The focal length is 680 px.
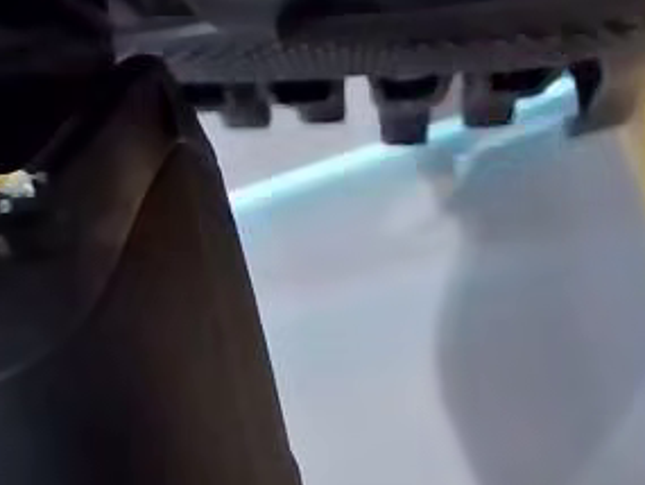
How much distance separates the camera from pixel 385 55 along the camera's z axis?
8.3 cm

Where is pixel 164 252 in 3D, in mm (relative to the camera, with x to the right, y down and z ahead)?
(-16, 1, 69)

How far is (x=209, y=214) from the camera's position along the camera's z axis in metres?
0.079

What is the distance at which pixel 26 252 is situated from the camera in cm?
5.5

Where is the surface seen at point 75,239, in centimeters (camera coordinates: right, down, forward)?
(-2.1, 0.0, 5.7)

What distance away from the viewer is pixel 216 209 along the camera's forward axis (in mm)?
81

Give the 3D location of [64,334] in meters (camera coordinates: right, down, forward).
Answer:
(-0.022, 0.008, 0.058)

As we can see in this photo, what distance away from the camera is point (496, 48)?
8.4cm

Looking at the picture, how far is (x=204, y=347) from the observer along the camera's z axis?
75mm

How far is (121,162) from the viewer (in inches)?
2.54

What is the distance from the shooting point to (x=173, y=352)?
0.069 metres

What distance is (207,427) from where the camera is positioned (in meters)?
0.074
